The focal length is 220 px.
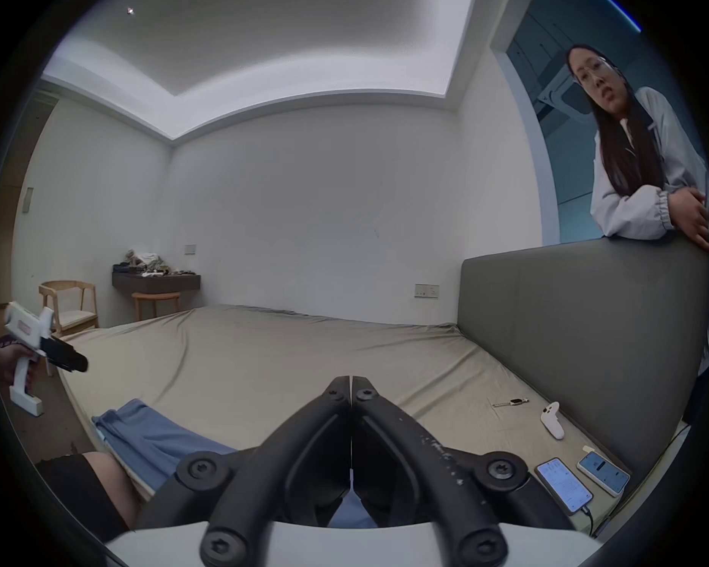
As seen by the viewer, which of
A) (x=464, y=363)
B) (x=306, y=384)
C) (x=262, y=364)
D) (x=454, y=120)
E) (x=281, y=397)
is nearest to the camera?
(x=281, y=397)

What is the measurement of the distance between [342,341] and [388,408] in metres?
1.03

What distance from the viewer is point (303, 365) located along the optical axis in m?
0.76

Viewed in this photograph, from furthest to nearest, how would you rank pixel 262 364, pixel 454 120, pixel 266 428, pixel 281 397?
pixel 454 120 > pixel 262 364 > pixel 281 397 > pixel 266 428

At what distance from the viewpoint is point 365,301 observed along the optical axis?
155.3 cm

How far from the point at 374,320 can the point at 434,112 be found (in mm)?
1851

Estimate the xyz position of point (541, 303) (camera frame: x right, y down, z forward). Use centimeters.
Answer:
(63.2, 6.6, 54.7)

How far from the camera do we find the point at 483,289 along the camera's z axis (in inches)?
40.88

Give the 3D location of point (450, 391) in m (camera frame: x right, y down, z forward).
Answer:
(0.312, 0.349, 0.598)

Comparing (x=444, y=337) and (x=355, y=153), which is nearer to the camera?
(x=444, y=337)

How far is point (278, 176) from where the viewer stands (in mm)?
1589

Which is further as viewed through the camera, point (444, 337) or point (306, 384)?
point (444, 337)

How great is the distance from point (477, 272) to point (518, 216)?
42.5cm

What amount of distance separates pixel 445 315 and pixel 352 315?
68.6 cm

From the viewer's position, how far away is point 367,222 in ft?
5.00

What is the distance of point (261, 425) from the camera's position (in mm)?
400

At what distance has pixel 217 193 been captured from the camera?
1.67 metres

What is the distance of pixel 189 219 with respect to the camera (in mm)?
1726

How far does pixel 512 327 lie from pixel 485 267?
41.1cm

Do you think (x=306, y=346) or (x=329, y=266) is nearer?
(x=306, y=346)

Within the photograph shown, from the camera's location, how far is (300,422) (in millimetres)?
66

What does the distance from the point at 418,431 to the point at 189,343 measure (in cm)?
106.0

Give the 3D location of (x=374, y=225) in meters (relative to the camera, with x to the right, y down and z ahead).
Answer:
(0.147, -0.420, 1.518)
